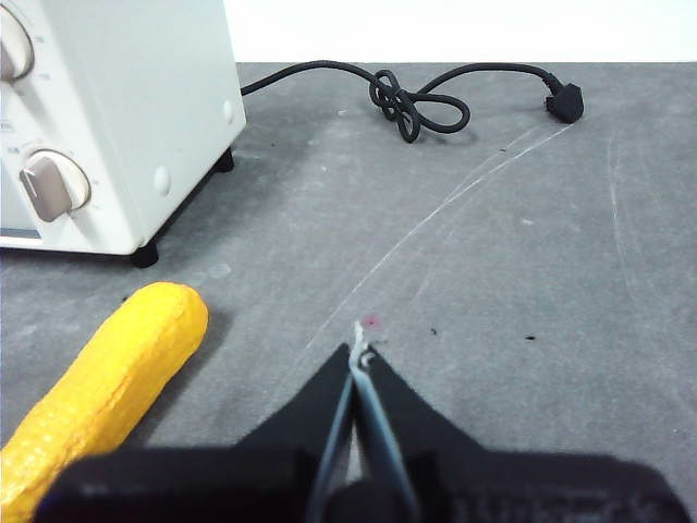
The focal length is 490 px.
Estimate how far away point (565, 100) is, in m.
0.50
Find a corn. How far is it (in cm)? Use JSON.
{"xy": [104, 381], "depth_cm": 21.8}
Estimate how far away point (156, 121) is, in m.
0.31
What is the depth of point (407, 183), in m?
0.42
